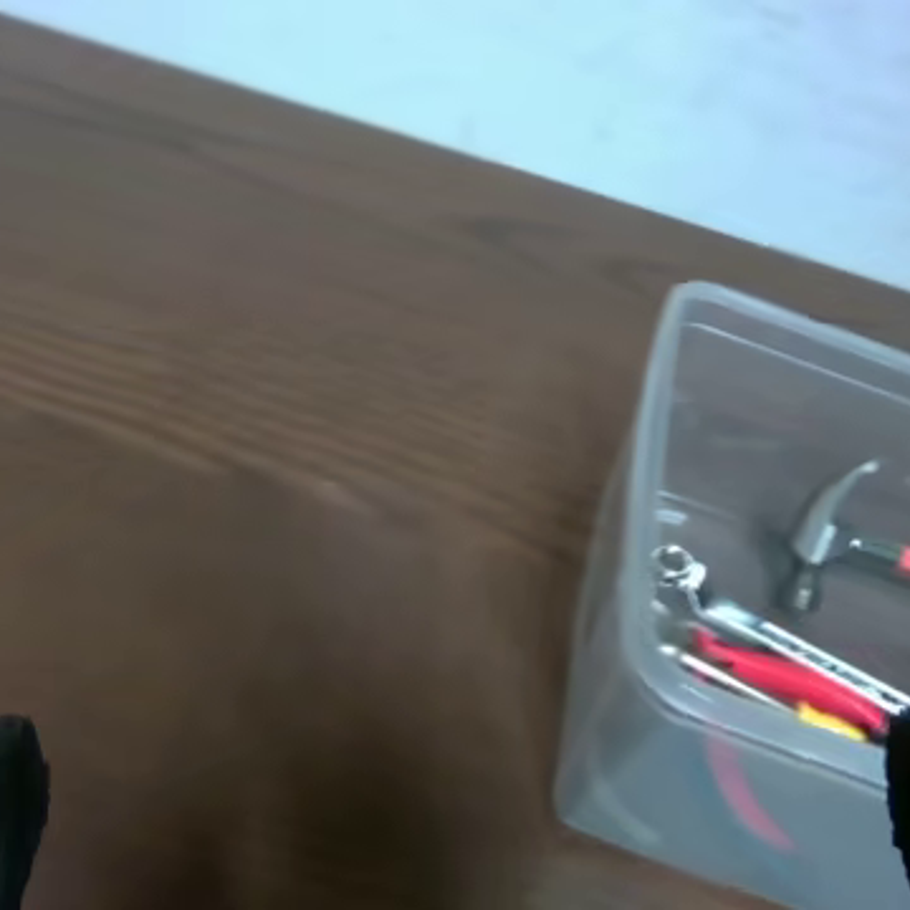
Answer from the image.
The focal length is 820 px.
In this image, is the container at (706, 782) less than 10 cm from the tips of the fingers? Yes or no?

no

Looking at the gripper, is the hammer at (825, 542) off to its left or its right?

right

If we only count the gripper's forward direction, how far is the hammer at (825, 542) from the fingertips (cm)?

about 21.2 cm

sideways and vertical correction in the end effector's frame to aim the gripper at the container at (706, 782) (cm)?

right: 5.4 cm and down: 8.9 cm

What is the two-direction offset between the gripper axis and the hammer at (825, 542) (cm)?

right: 13.5 cm and down: 10.5 cm

